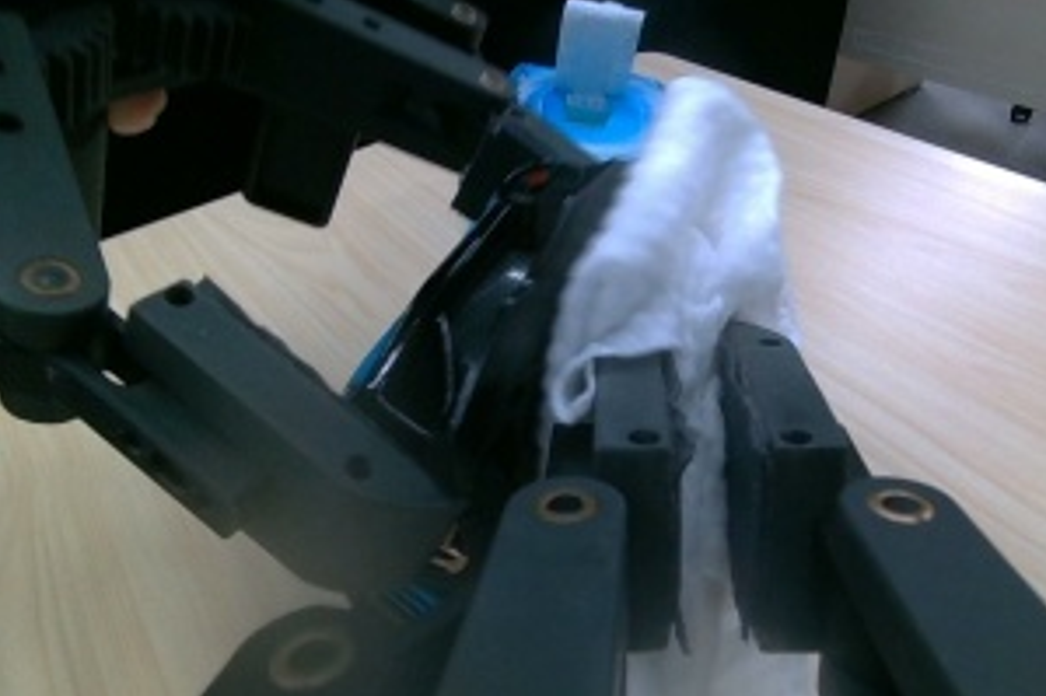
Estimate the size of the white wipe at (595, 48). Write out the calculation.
True size ~ 5.8 cm
Opposite edges: (577, 120), (607, 1)
Size in pixels = sqrt((607 - 577)**2 + (120 - 1)**2) = 123 px
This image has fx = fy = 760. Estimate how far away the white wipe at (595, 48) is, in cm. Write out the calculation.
Distance = focal length * true size / size in pixels = 760 * 5.8 / 123 = 35.8 cm
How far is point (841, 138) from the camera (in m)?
0.509
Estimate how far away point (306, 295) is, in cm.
40.2
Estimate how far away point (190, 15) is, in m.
0.120
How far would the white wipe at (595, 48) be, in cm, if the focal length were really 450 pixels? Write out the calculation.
Distance = focal length * true size / size in pixels = 450 * 5.8 / 123 = 21.2 cm
